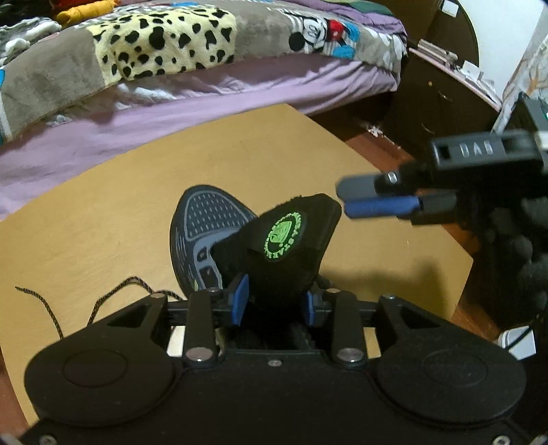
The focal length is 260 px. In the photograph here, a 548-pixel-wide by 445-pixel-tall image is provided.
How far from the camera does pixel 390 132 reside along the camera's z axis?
114.0 cm

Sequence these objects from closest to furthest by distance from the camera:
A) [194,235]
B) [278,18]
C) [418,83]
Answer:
1. [194,235]
2. [278,18]
3. [418,83]

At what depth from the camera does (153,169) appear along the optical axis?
1.095ft

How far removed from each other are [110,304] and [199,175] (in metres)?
0.208

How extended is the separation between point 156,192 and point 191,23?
0.333 meters

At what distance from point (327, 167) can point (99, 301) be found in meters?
0.372

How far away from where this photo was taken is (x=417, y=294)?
28.4cm

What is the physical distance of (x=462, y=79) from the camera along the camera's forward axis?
73.1 cm

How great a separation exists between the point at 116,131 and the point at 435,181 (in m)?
0.456

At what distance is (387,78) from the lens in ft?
3.046

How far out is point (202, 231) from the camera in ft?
0.701

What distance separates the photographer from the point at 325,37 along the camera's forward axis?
598 mm

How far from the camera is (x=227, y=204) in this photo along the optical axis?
0.244 m

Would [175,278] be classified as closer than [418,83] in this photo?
Yes

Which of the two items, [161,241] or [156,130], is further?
[156,130]

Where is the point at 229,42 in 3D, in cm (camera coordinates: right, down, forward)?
(-9.4, -36.6, 42.8)

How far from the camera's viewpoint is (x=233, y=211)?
241mm

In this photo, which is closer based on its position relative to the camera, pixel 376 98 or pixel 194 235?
pixel 194 235

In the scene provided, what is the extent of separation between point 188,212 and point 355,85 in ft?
2.679

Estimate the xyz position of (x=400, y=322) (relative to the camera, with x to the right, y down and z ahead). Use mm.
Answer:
(40, 33, 71)

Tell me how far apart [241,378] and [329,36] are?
819 millimetres

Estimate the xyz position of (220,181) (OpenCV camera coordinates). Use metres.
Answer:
(-0.075, -0.053, 0.342)

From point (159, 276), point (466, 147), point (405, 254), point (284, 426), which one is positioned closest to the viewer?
point (284, 426)
